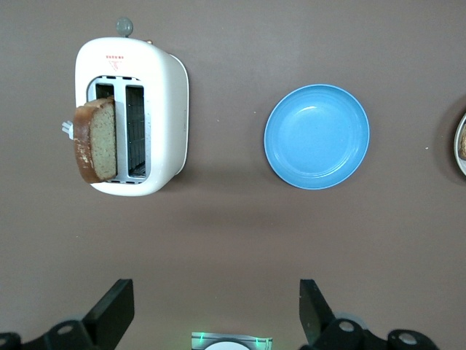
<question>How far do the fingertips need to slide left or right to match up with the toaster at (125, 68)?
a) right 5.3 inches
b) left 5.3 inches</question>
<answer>b)</answer>
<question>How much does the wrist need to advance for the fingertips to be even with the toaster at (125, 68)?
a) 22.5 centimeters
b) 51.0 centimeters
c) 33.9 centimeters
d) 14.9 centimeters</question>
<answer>a)</answer>
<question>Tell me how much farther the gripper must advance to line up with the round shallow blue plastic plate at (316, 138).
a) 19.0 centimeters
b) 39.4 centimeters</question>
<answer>b)</answer>
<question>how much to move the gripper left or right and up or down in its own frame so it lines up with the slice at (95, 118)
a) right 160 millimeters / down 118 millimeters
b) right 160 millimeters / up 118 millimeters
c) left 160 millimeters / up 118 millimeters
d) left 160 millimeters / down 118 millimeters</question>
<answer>c)</answer>
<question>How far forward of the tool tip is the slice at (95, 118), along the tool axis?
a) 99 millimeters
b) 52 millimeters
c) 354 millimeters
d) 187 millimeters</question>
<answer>d)</answer>
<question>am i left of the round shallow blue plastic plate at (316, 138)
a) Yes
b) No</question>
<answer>a)</answer>
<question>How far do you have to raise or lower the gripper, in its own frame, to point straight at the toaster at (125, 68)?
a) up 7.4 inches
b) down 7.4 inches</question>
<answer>a)</answer>
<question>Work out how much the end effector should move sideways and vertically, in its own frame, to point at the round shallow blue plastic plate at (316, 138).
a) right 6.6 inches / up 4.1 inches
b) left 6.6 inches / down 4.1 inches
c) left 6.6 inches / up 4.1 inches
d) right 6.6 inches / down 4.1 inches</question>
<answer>a)</answer>
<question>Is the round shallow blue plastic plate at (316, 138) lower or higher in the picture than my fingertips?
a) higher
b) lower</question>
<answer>a)</answer>
